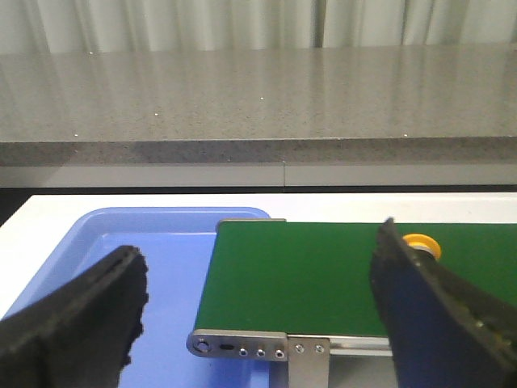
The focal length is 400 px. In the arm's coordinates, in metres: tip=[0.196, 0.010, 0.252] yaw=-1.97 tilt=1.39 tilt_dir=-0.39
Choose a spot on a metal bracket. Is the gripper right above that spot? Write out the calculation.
Metal bracket: at (309, 352)
Where the gripper would land: below the picture
Gap right in the picture ~ 0.041 m
Gap up in the picture ~ 0.126 m
Picture right, in the arm's axes = (cos(yaw), sin(yaw)) = (cos(-1.97), sin(-1.97)) = (-0.389, -0.921)
Picture up, in the arm's axes = (-sin(yaw), cos(yaw)) = (0.921, -0.389)
Move = gap right * picture right + gap up * picture up = 0.041 * (-0.389, -0.921) + 0.126 * (0.921, -0.389) = (0.100, -0.087) m
Target = tip + move = (0.196, 0.010) + (0.100, -0.087) = (0.296, -0.077) m
Distance to move = sqrt(0.100**2 + (-0.087)**2) = 0.133 m
Lined up (within 0.02 m)? 0.133 >= 0.02, so no
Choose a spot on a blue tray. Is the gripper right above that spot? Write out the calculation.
Blue tray: at (174, 238)
Where the gripper would land: below the picture
Gap right in the picture ~ -0.111 m
Gap up in the picture ~ 0.330 m
Picture right, in the arm's axes = (cos(yaw), sin(yaw)) = (cos(-1.97), sin(-1.97)) = (-0.389, -0.921)
Picture up, in the arm's axes = (-sin(yaw), cos(yaw)) = (0.921, -0.389)
Move = gap right * picture right + gap up * picture up = -0.111 * (-0.389, -0.921) + 0.330 * (0.921, -0.389) = (0.347, -0.026) m
Target = tip + move = (0.196, 0.010) + (0.347, -0.026) = (0.543, -0.016) m
Distance to move = sqrt(0.347**2 + (-0.026)**2) = 0.348 m
Lined up (within 0.02 m)? 0.348 >= 0.02, so no
